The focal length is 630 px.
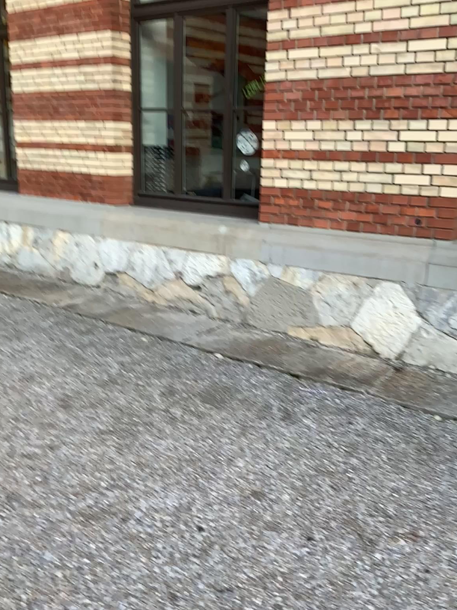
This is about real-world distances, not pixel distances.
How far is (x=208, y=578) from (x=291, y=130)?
351 centimetres

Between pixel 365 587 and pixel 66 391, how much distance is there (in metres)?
2.23

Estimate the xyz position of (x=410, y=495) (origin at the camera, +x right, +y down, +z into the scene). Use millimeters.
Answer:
(828, 867, 2849)

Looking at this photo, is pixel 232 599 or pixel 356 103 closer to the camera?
pixel 232 599

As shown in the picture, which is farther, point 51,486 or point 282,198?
point 282,198

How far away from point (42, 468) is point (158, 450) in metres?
0.57

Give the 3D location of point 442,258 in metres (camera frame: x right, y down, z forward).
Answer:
(1.42, -0.31, 4.21)

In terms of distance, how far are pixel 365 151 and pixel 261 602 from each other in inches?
129

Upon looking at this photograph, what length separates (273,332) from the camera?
195 inches

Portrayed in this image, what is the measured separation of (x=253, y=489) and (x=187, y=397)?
1085mm

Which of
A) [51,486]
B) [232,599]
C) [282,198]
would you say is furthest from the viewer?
[282,198]

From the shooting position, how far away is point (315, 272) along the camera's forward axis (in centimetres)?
480

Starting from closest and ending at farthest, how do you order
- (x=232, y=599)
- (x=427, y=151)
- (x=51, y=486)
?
1. (x=232, y=599)
2. (x=51, y=486)
3. (x=427, y=151)

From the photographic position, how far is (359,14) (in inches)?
171

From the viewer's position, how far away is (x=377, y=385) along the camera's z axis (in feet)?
13.3

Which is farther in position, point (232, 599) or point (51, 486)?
point (51, 486)

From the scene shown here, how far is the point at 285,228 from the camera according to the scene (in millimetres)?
4972

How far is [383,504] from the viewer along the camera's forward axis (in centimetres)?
277

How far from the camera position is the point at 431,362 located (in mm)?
4352

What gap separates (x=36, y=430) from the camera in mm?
3325

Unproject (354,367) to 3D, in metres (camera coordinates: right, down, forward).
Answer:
(0.86, 0.43, 4.30)

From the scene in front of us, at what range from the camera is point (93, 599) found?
7.00 feet

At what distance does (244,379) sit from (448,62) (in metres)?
2.40
